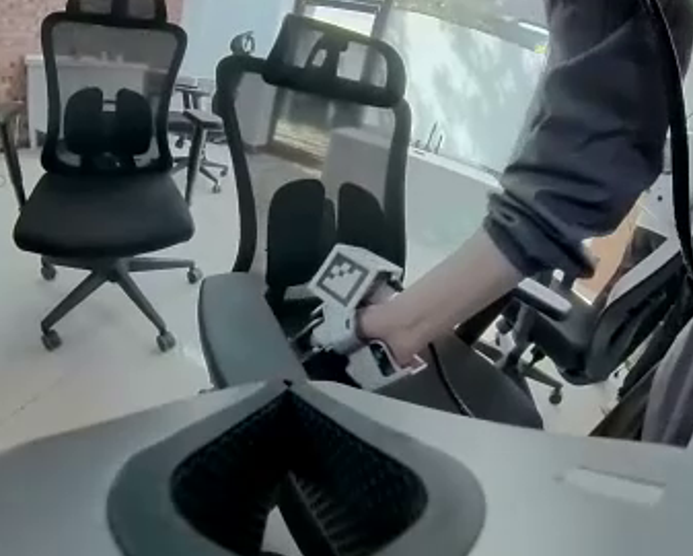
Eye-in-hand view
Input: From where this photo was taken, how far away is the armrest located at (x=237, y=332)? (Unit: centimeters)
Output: 30.1 centimeters
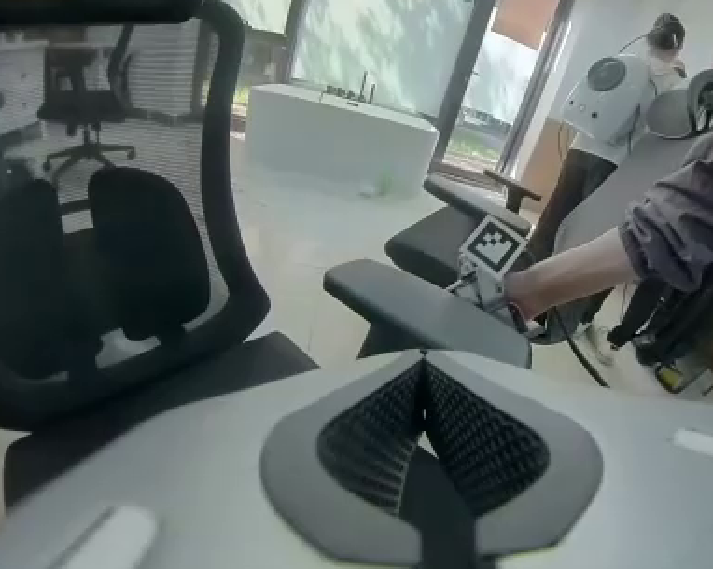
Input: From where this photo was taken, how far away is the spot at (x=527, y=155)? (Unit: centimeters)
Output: 226.2 centimeters
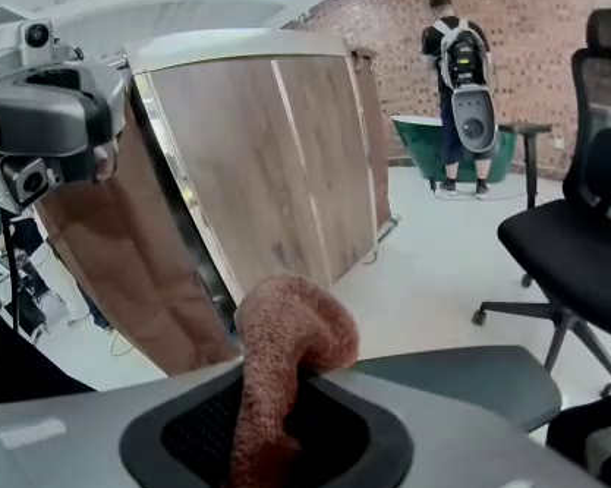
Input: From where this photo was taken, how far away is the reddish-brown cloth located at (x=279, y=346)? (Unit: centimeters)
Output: 9.3 centimeters
